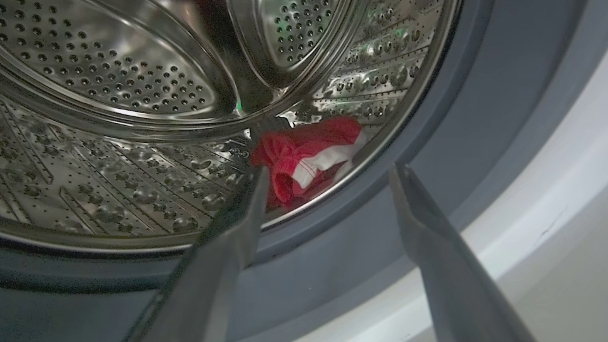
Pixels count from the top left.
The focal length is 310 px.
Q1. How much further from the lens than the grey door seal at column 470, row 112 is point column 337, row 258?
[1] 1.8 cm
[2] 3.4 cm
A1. [2] 3.4 cm

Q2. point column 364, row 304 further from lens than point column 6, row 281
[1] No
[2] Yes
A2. [2] Yes

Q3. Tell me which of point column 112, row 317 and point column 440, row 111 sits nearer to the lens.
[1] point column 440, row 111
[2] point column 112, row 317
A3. [2] point column 112, row 317

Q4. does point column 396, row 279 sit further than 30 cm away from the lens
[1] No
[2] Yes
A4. [1] No

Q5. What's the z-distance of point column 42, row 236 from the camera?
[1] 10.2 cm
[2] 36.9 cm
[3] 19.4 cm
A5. [3] 19.4 cm

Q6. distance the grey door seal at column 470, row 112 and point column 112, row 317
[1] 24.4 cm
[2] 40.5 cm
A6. [1] 24.4 cm

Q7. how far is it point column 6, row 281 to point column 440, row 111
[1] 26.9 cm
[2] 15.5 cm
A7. [1] 26.9 cm

